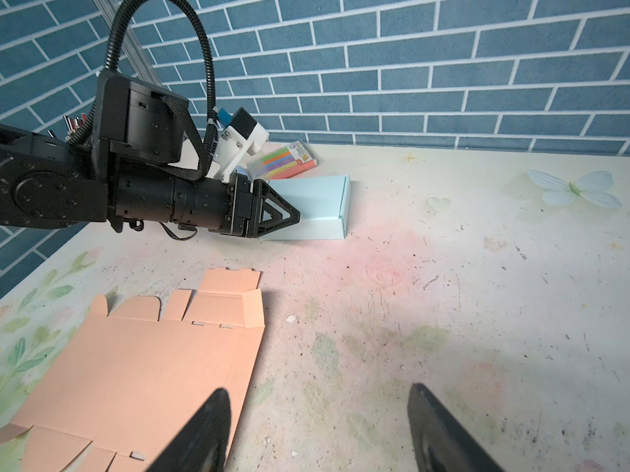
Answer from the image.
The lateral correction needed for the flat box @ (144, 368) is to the left.
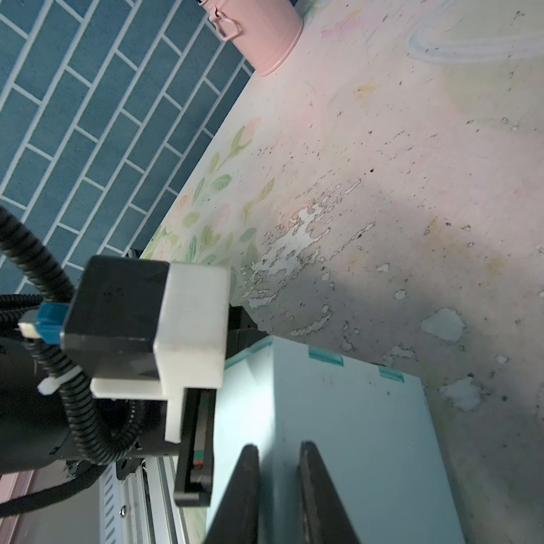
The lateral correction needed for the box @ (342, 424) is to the right.
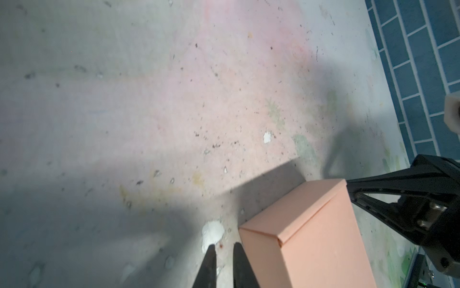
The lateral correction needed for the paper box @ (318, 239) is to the right.
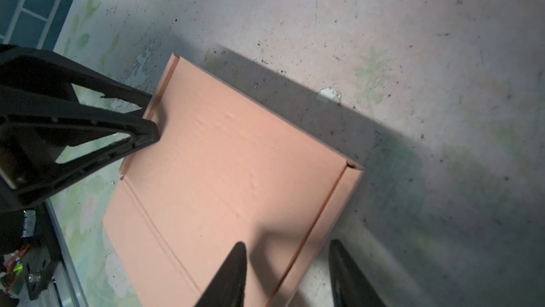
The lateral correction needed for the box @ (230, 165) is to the left.
